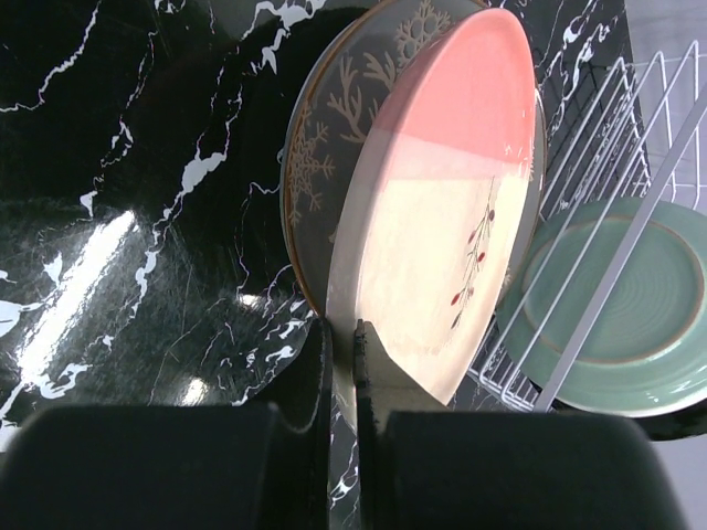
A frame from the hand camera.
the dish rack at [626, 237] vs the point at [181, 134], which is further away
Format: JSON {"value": "dish rack at [626, 237]"}
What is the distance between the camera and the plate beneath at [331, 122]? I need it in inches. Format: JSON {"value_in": 8.0}
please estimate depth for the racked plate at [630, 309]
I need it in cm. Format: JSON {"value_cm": 34.2}
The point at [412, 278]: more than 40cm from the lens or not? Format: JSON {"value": false}
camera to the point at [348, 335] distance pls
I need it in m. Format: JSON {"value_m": 0.121}
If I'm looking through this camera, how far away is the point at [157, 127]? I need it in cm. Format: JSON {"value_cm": 20.1}
